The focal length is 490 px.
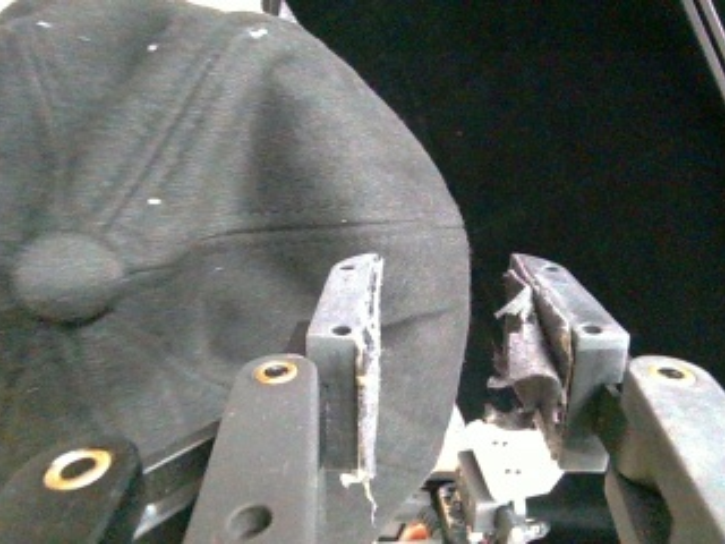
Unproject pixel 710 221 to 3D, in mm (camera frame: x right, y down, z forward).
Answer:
(689, -101, 914)

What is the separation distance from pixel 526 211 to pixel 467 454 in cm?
90.2

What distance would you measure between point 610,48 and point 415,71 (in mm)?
442

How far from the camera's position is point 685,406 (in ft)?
0.20

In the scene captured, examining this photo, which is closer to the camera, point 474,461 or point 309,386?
point 309,386

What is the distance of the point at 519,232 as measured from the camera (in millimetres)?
1137

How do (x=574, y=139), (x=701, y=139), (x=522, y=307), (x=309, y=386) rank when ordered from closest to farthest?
(x=309, y=386), (x=522, y=307), (x=701, y=139), (x=574, y=139)

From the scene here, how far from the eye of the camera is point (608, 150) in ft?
3.25

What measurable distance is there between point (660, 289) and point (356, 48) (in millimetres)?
932

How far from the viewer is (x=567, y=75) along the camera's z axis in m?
1.00

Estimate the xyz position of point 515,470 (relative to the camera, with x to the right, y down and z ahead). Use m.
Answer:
(0.093, 0.120, 0.290)

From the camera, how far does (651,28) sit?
895 millimetres

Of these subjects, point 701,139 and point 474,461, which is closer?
point 474,461

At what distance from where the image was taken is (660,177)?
0.95m

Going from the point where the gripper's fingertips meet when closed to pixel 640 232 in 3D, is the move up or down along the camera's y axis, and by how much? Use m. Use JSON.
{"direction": "up", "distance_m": 0.092}

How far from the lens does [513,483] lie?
284mm

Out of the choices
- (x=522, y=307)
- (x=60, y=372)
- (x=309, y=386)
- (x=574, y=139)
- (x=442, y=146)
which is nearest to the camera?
(x=309, y=386)

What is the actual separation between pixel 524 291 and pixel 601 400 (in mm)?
27

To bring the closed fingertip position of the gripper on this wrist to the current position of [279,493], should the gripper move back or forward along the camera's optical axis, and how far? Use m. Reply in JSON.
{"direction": "back", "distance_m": 0.060}

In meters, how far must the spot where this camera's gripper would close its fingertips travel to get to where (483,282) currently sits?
1.14

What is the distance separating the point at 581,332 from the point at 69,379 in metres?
0.13

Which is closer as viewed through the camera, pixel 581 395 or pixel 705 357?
pixel 581 395

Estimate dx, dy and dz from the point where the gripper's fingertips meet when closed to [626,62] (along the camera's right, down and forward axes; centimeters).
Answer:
(50.6, -42.5, 82.0)

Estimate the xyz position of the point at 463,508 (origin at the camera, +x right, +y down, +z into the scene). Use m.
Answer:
(0.065, 0.152, 0.309)

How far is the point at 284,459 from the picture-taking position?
0.06m

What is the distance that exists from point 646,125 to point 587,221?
0.22 metres

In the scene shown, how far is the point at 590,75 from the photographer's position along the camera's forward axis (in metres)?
0.98
